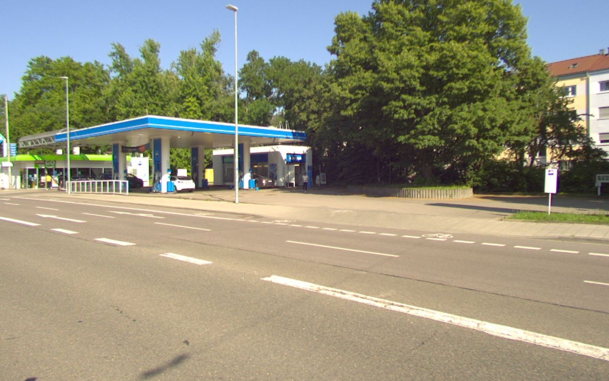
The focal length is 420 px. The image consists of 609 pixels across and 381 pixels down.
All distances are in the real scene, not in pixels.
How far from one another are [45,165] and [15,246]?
1826 inches

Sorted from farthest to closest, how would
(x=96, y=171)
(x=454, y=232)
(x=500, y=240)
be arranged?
(x=96, y=171) > (x=454, y=232) > (x=500, y=240)

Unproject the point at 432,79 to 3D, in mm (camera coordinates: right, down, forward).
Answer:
(7962, -6679, 26197)

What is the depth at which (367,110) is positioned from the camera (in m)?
27.6

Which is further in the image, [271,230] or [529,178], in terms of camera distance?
[529,178]

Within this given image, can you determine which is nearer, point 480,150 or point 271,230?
point 271,230

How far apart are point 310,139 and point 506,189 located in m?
26.3

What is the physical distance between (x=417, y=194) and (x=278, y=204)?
10.5 m

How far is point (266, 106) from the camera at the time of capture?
189 feet

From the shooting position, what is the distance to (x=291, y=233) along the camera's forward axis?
39.7 ft

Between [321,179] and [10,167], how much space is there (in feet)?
121

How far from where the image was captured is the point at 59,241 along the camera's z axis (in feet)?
32.5

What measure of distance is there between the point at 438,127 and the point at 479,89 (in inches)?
119

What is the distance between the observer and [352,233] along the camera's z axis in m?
12.3

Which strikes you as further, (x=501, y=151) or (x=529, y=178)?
(x=529, y=178)

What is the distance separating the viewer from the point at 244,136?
116ft

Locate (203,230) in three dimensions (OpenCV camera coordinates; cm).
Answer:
(-296, 114, 1228)

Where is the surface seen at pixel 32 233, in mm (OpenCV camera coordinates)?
(-7343, 1112, 11219)

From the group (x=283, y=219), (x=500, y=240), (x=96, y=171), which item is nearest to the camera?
(x=500, y=240)

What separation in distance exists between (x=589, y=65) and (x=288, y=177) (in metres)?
36.6

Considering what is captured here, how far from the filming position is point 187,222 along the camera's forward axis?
1482 centimetres

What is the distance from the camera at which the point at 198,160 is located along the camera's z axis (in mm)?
46043

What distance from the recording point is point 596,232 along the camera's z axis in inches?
430
